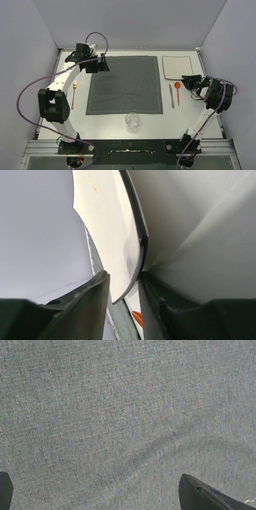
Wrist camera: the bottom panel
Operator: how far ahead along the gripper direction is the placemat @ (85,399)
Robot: The placemat @ (85,399): 150 mm.
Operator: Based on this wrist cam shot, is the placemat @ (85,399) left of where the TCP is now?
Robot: Yep
